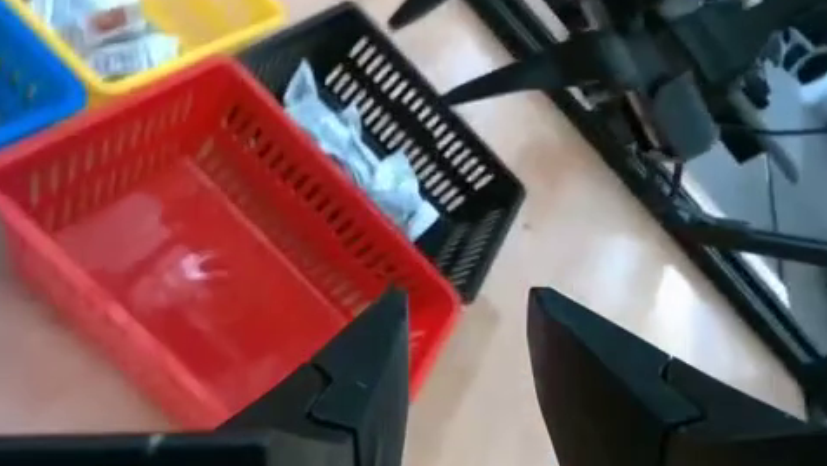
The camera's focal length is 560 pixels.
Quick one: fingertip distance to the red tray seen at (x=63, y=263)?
4.6 in, roughly.
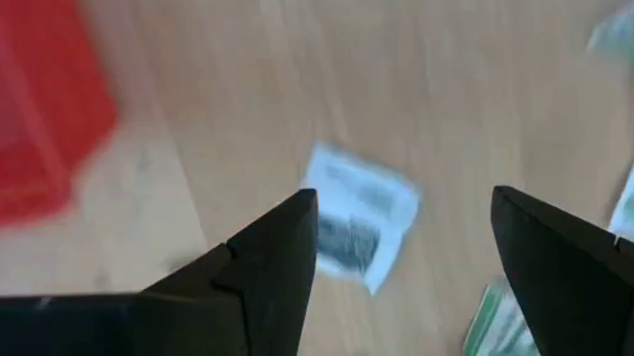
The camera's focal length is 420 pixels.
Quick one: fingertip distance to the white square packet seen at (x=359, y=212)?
2.8 in, roughly.
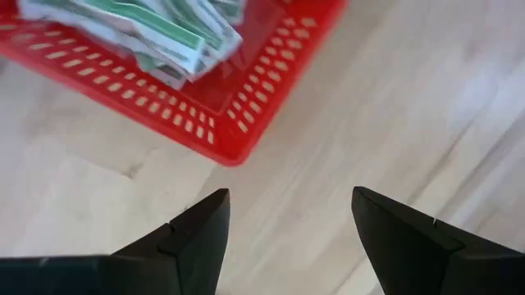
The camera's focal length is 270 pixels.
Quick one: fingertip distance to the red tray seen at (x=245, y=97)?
3.4 in, roughly.
